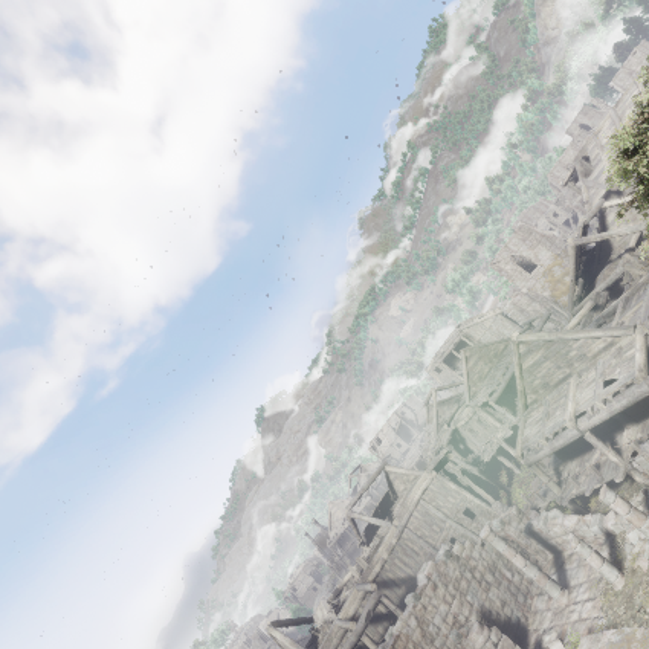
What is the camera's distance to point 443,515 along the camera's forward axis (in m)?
35.6

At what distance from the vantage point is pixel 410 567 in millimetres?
33679

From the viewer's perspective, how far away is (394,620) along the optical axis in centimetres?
3182

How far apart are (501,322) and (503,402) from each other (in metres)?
25.8

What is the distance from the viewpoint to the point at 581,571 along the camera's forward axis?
20.7 m

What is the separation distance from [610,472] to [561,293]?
3525 centimetres

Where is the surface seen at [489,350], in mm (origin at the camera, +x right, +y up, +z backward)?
(15267, -2217, -44145)

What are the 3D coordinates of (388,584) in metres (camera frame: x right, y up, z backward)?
(4.36, -16.66, -33.00)

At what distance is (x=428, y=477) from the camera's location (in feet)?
122

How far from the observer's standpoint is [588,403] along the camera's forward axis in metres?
20.4

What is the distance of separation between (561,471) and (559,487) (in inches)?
76.7

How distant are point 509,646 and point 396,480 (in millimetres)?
21370

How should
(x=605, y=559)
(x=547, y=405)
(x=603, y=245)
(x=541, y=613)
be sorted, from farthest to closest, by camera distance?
(x=603, y=245), (x=547, y=405), (x=541, y=613), (x=605, y=559)

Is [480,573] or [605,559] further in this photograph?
[480,573]

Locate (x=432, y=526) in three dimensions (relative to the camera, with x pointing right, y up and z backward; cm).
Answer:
(784, -1401, -3529)

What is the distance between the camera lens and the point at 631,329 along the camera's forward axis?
19170 millimetres

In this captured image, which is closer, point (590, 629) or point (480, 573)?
point (590, 629)

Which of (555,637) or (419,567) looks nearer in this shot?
(555,637)

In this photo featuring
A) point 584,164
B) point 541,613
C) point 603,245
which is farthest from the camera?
point 584,164

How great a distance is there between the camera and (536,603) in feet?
72.7

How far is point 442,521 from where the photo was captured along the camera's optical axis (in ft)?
117

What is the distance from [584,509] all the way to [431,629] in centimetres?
950

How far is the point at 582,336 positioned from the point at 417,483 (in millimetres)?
20065
